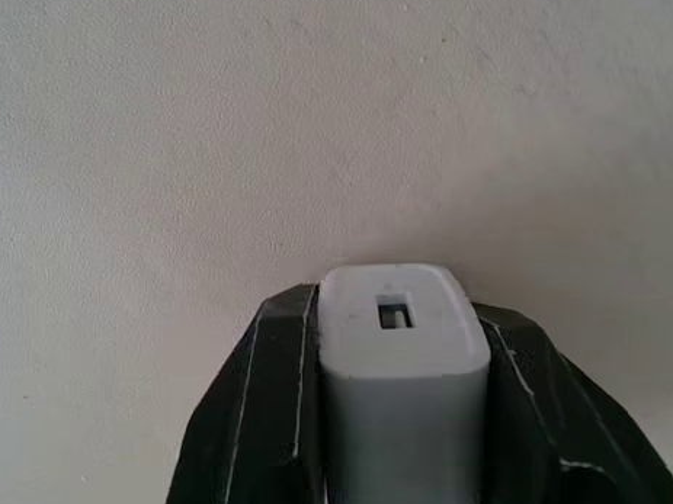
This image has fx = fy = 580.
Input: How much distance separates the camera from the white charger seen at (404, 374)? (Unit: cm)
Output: About 7.0cm.
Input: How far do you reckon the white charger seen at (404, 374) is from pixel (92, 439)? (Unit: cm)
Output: It's about 9.6cm.
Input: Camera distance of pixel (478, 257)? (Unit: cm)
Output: 9.8cm.
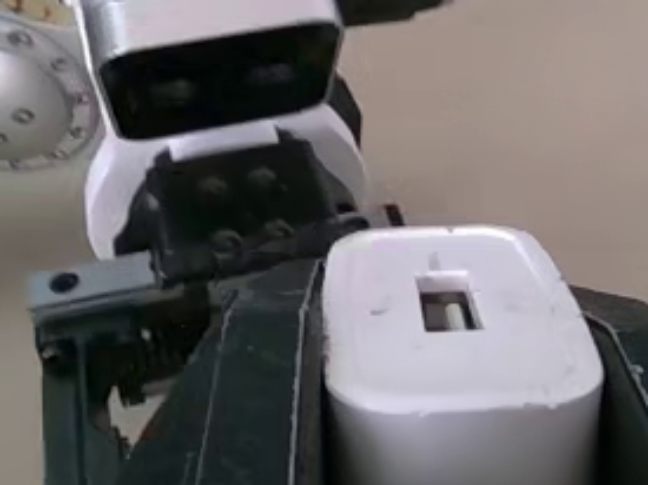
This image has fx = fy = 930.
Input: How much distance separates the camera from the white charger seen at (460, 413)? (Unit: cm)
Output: About 6.9cm.
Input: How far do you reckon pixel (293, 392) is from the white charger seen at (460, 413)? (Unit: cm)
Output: It's about 1.2cm.
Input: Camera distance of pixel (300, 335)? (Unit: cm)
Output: 7.6cm.
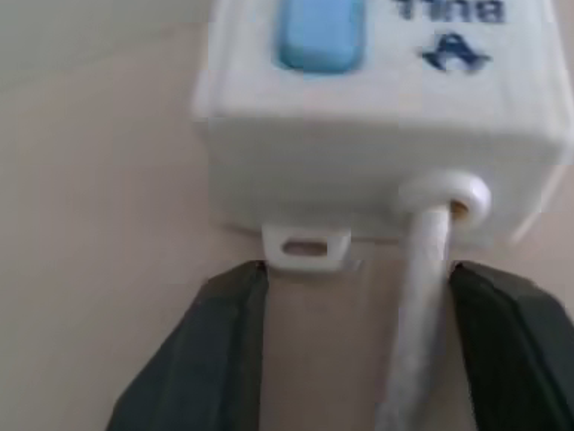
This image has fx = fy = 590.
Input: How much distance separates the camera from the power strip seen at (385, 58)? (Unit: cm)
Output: About 8.6cm.
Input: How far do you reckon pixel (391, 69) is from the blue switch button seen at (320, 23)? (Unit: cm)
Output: It's about 1.3cm.
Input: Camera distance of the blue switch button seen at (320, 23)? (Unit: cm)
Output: 8.7cm.
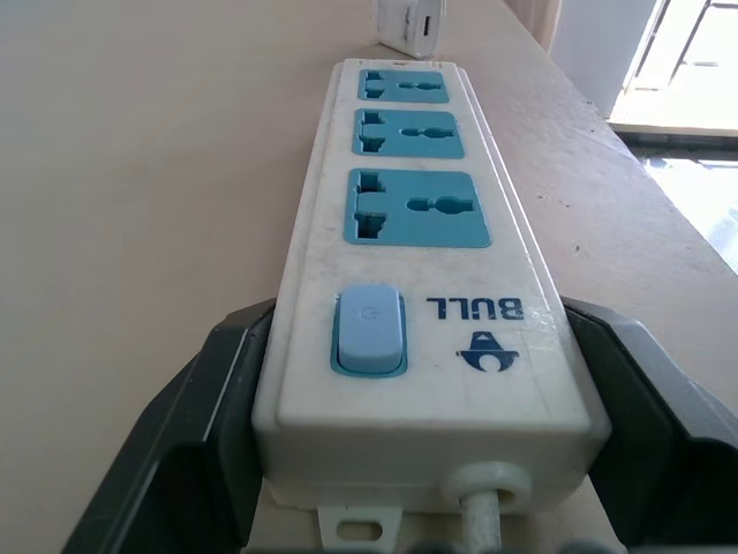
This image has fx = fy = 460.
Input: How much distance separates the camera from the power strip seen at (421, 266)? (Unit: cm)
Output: About 9.4cm.
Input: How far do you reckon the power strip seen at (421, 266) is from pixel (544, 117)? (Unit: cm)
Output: It's about 18.3cm.
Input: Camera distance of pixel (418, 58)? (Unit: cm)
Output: 30.1cm.
